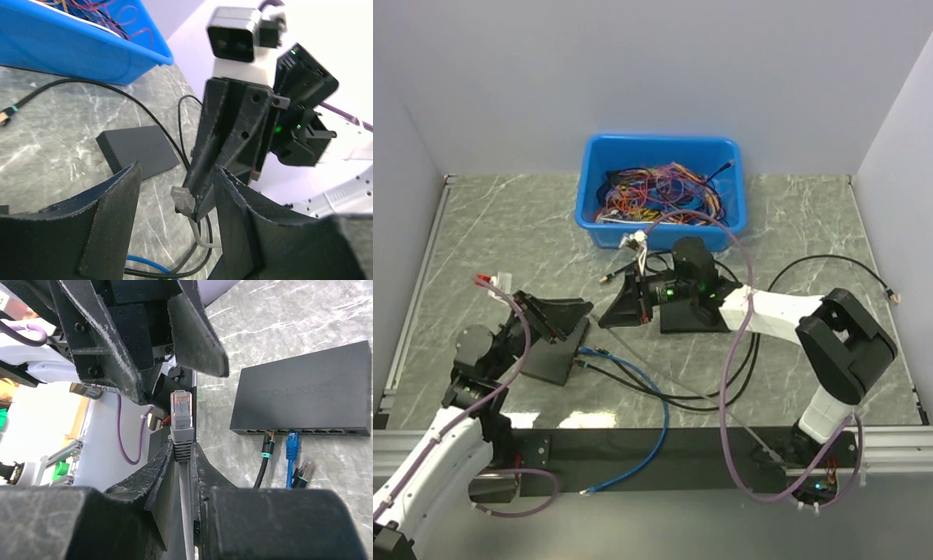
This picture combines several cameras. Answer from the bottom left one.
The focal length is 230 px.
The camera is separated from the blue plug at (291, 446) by 10.3 inches.
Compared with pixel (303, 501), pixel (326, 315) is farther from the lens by 11.1 inches.
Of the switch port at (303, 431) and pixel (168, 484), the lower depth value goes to pixel (168, 484).
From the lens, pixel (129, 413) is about 23.9 inches away.
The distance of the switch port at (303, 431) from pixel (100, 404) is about 27.2 inches.
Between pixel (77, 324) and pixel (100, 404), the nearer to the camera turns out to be pixel (77, 324).
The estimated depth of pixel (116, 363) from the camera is 5.2 inches.
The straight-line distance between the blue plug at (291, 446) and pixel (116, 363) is 8.5 inches.
